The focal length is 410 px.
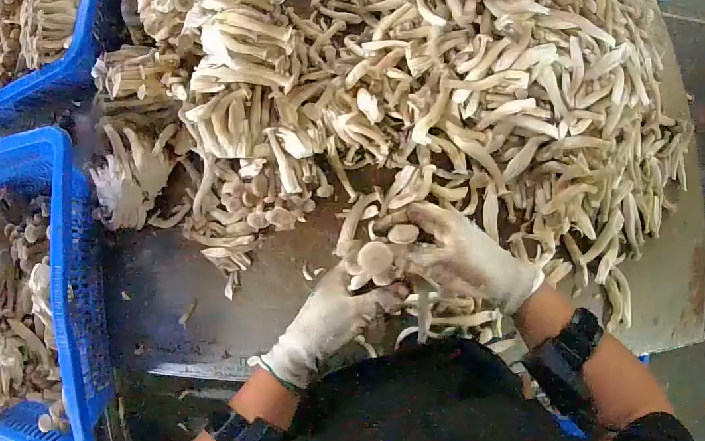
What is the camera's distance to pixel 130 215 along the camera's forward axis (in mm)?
537

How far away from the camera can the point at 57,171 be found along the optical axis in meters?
0.418

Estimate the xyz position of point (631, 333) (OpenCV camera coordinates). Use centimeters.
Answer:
(45.4, 17.5, 52.7)

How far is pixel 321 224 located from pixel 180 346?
288mm

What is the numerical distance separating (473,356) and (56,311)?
534mm

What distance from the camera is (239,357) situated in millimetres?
555

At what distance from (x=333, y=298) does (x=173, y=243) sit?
31.4 cm

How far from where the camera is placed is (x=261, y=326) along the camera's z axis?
1.823 feet

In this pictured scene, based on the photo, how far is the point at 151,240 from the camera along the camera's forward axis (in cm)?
57.0

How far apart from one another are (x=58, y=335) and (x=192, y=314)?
21.2 centimetres

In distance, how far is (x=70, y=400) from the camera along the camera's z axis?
1.277 ft

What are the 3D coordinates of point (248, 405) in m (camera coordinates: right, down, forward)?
(-0.096, 0.171, 0.343)

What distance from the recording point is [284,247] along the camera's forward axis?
22.22 inches

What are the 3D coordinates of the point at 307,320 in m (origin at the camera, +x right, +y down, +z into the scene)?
(-0.042, 0.094, 0.374)

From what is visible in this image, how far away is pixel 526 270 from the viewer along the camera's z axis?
337 millimetres

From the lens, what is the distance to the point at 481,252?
342 mm

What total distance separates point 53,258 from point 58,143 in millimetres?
151
